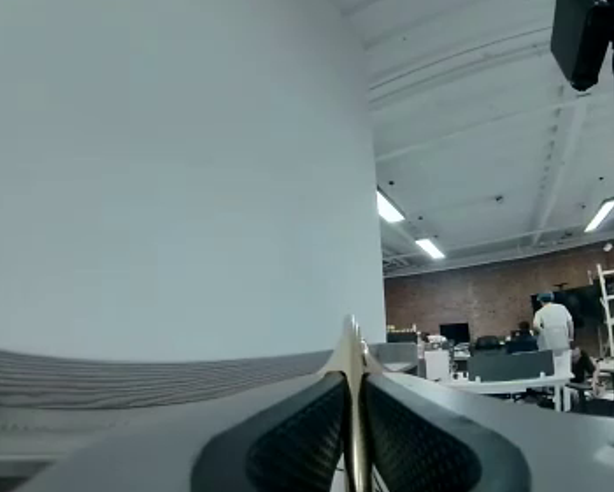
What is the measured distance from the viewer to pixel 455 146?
6.825ft

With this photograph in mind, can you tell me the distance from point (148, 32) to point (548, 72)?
85.62 inches

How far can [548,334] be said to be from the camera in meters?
1.850

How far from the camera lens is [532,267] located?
3.736 m

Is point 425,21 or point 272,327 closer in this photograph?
point 272,327

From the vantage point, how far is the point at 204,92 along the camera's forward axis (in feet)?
1.483

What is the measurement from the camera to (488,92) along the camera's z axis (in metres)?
1.447

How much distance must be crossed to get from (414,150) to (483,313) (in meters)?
3.510

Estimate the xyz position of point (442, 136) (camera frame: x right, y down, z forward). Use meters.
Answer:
(1.125, -0.946, 1.958)

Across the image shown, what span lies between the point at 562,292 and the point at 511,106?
392.4cm

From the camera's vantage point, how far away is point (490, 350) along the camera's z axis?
9.188 ft

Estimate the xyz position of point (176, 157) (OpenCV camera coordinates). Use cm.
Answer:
(-20.8, -13.8, 39.8)

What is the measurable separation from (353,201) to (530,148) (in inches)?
93.32

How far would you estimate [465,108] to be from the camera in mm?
1632

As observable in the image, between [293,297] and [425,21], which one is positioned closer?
[293,297]

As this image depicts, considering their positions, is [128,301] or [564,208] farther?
[564,208]

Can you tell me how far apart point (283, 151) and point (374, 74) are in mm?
1360

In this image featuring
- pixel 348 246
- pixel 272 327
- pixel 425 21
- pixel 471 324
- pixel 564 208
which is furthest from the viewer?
pixel 471 324

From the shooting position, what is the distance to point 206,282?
1.320ft

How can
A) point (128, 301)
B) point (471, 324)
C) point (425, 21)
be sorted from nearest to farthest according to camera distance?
point (128, 301) < point (425, 21) < point (471, 324)

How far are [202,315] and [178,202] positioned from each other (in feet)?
0.559

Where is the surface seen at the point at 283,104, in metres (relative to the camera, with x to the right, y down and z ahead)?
(-0.067, -0.355, 0.630)

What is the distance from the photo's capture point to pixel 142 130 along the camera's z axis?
0.359 meters
